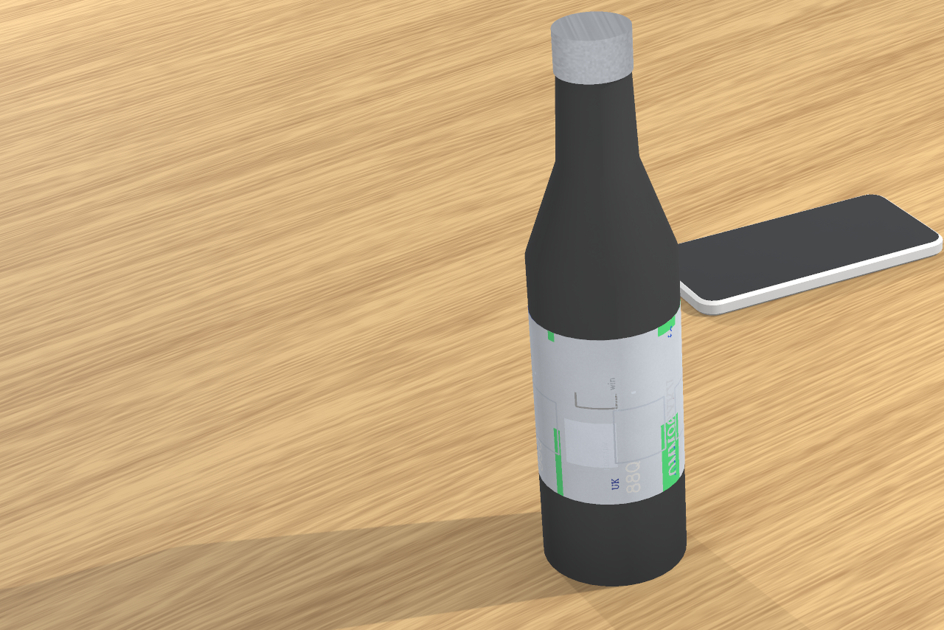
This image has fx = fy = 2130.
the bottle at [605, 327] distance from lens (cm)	81.1
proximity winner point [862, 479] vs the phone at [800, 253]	point [862, 479]
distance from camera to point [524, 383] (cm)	101.8
